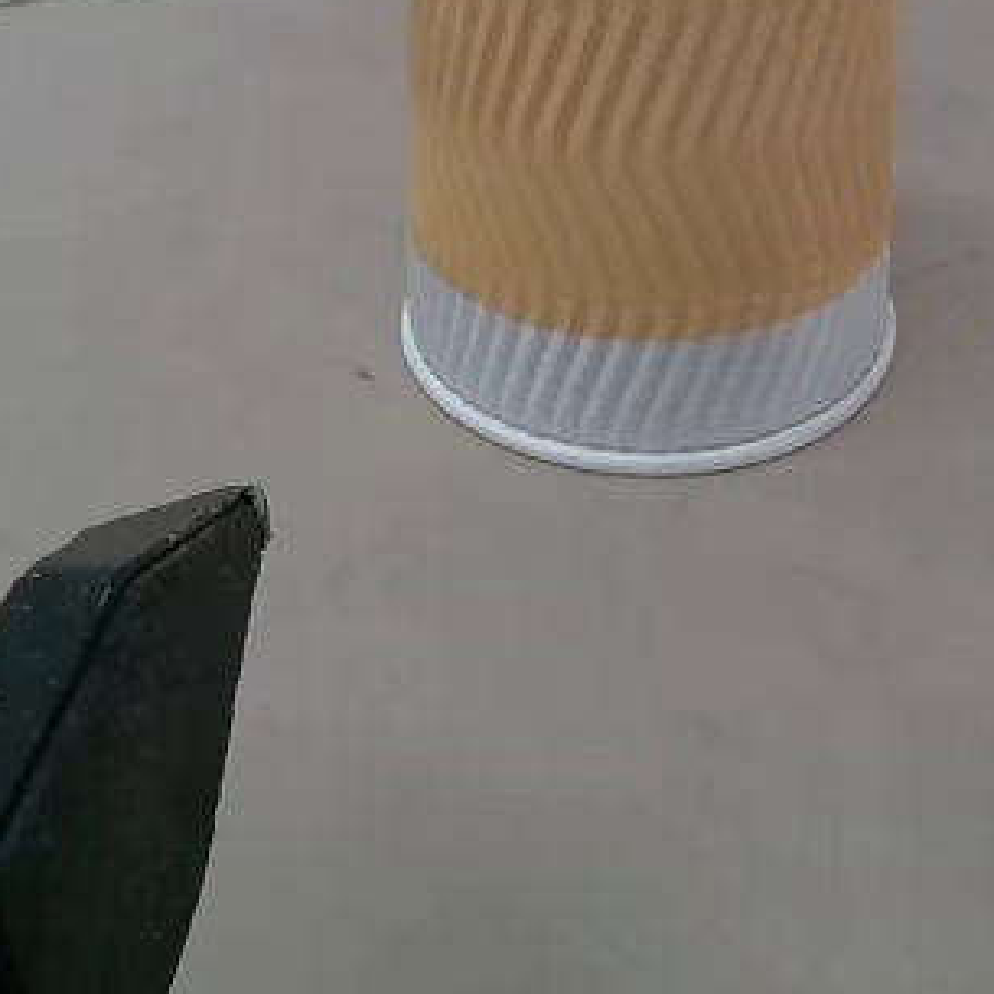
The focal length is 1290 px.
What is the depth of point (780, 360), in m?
0.167
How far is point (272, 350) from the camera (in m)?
0.191
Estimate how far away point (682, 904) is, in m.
0.118
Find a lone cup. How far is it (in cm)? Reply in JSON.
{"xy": [650, 76], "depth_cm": 14.4}
